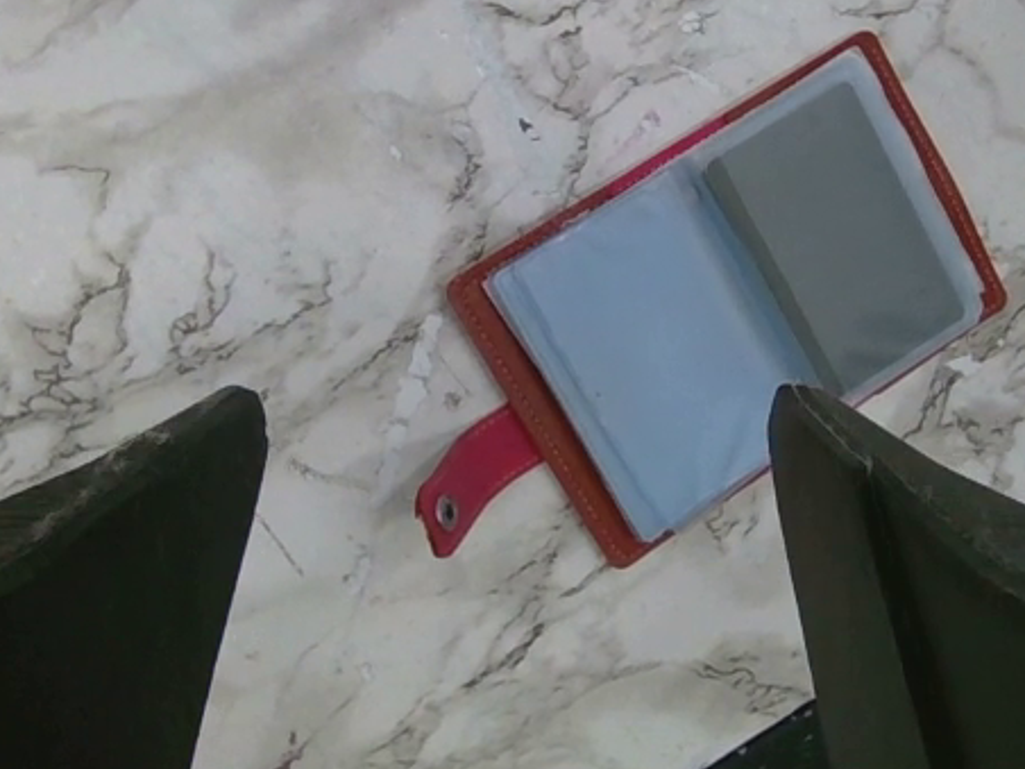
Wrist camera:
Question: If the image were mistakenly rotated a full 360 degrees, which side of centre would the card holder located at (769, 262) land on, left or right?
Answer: right

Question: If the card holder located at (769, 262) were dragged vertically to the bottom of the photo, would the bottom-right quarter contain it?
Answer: yes

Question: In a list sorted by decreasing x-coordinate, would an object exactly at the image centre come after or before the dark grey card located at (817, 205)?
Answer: after

